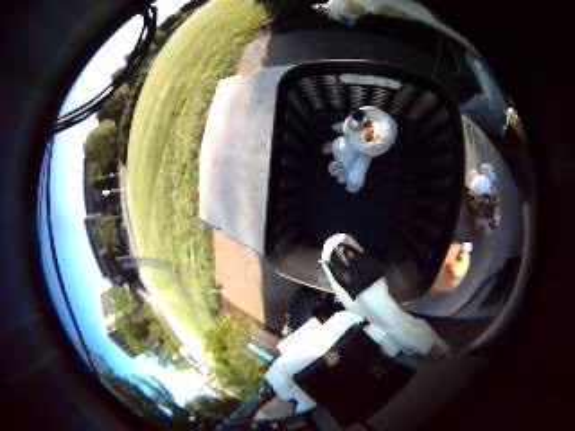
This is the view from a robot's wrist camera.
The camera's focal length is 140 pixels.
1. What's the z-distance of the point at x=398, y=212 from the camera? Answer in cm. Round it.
It's 25 centimetres away.
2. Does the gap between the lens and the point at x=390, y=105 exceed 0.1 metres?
Yep
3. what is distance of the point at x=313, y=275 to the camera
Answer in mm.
The point at x=313, y=275 sits about 234 millimetres away.
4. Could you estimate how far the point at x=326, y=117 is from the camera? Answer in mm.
Its depth is about 273 millimetres.
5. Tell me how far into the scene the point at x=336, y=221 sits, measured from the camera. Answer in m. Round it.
Its depth is about 0.31 metres.
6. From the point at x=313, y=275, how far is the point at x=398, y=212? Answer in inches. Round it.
They're about 9 inches apart.
